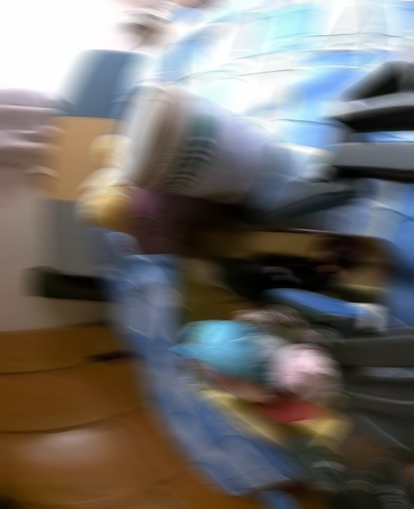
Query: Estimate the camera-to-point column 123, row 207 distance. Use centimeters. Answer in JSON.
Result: {"estimate_cm": 27.3}
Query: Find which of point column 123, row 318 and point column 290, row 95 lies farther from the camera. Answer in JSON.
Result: {"estimate": "point column 123, row 318"}
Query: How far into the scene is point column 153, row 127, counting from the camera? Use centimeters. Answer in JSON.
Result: {"estimate_cm": 15.2}
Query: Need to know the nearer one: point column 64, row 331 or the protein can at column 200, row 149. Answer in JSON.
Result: {"estimate": "protein can at column 200, row 149"}
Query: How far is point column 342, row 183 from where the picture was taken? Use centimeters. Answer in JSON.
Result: {"estimate_cm": 6.4}
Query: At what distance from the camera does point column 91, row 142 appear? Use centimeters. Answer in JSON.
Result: {"estimate_cm": 72.7}
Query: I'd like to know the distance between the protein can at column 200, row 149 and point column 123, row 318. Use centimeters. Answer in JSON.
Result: {"estimate_cm": 72.1}
